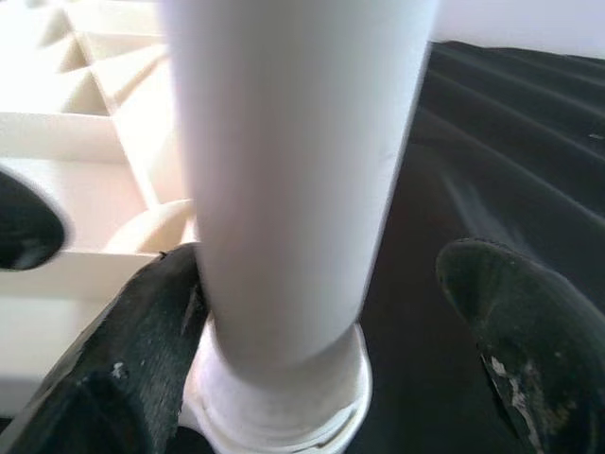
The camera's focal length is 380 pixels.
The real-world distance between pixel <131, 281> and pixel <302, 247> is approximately 3.6 cm.
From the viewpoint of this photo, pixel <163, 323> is 6.8 cm away.
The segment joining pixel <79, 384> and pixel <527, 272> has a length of 7.8 cm.
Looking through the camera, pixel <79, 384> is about 5.5 cm away.
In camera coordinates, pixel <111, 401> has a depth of 5.8 cm.
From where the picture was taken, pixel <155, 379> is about 6.5 cm away.
